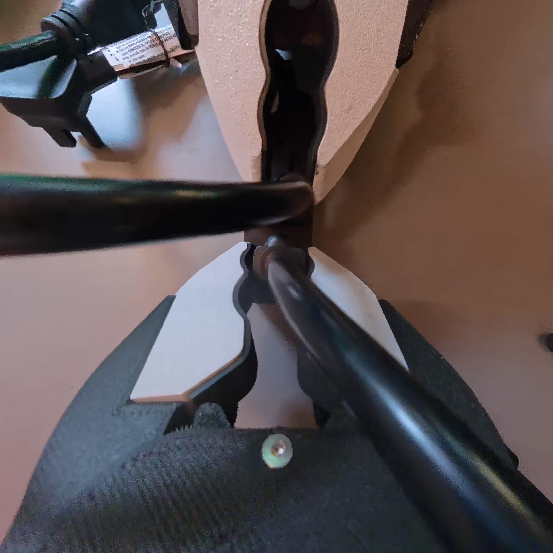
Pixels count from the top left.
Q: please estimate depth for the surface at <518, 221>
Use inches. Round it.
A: 7 inches
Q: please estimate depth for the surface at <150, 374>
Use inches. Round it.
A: 3 inches
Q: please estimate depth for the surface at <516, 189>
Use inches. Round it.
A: 7 inches
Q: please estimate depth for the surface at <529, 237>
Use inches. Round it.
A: 7 inches
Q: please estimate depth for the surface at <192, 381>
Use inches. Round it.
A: 3 inches
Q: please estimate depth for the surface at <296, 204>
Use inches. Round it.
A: 3 inches
